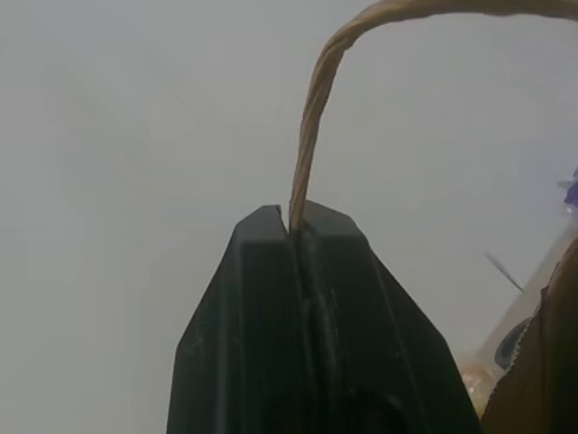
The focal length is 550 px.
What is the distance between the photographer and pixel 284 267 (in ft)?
0.244

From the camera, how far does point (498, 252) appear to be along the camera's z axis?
78.2 cm

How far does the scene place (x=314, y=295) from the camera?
6.9cm

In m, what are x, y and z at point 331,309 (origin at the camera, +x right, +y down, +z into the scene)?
(0.005, 0.011, 0.066)

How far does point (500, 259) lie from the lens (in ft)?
2.559

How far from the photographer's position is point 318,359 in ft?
0.212

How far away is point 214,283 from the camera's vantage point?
0.072 metres

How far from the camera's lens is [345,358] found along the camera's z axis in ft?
0.204

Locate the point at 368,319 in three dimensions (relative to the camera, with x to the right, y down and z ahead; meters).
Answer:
(0.009, 0.012, 0.066)

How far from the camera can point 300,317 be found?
0.224 ft

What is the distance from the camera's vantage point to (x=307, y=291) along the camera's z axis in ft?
0.232
